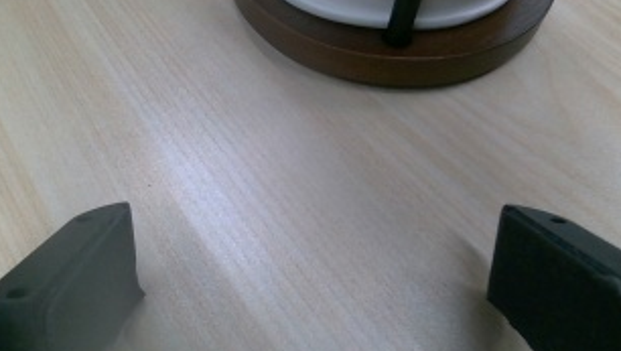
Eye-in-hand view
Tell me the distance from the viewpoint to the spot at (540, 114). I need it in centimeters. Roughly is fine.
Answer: about 13 cm
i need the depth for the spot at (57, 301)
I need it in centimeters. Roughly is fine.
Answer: about 6 cm
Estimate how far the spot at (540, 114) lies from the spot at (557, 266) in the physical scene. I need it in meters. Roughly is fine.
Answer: about 0.07 m
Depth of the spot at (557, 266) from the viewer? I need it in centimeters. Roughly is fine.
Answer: about 7 cm
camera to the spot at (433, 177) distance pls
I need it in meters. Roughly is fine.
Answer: about 0.12 m
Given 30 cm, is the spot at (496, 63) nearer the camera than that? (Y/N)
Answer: Y
